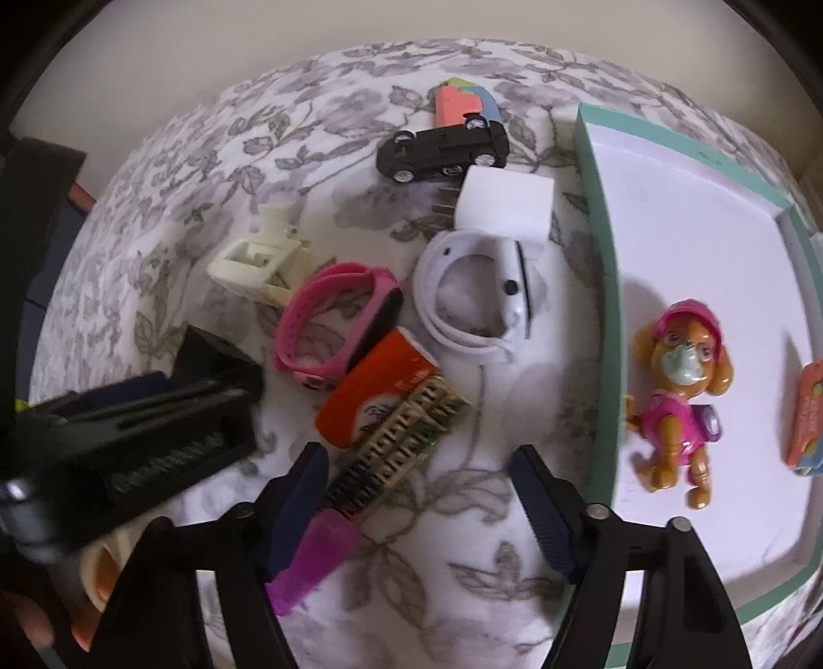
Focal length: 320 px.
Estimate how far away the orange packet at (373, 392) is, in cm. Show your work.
Physical size ≈ 2.1 cm
Endpoints: (352, 370), (391, 411)
Size in the image = √((391 − 352)² + (411 − 370)²) = 57 px
Depth = focal length × physical size / size in the image = 320 × 2.1 / 57 = 11.8 cm
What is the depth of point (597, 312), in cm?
13.0
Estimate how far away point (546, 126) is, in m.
0.164
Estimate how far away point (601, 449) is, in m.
0.104
